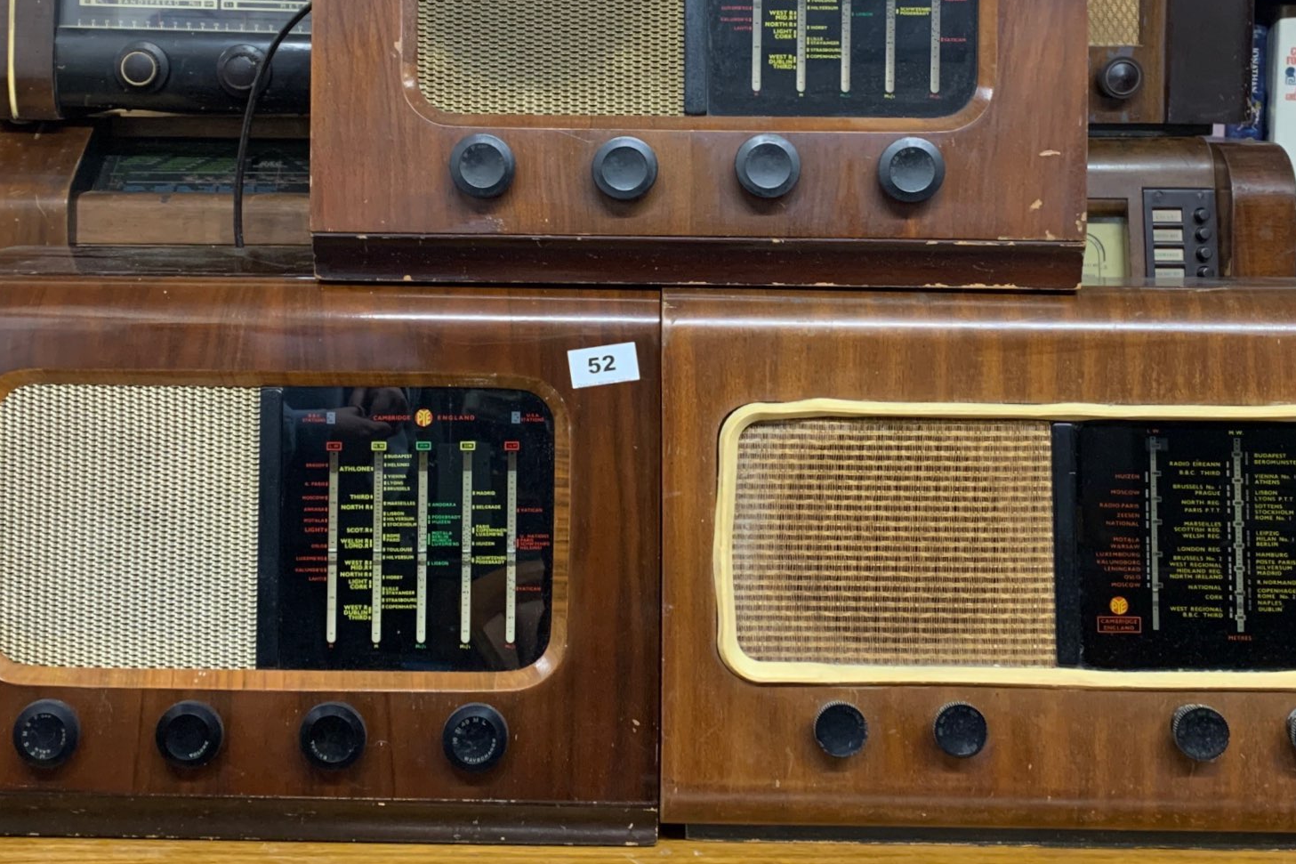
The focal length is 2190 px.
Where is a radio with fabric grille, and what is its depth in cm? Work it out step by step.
Location: (702, 12)
Edges: (319, 12), (1084, 12)
Apparent size = 1084 − 319 = 765 px
Physical size ≈ 41.3 cm
Distance = focal length × physical size / apparent size = 2190 × 41.3 / 765 = 118.2 cm
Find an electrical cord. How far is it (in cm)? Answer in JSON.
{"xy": [251, 118], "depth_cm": 146.2}
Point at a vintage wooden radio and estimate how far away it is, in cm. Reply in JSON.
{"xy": [1077, 561], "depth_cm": 115.8}
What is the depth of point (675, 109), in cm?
118.7
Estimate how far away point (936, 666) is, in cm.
115.3
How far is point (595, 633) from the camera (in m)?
1.16
